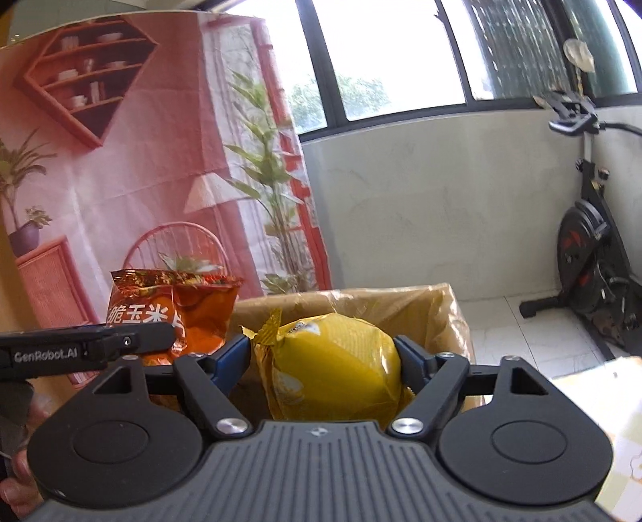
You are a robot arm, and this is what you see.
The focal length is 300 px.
point (177, 48) depth = 83.0 cm
sensor-to-point (498, 311) distance = 134.7 cm
point (117, 239) minus point (491, 470) depth = 76.1 cm
point (273, 368) observed depth = 11.3 cm
depth reading for point (510, 230) = 130.4 cm
point (491, 470) distance from point (498, 311) = 160.4 cm
distance camera to point (423, 94) = 134.7 cm
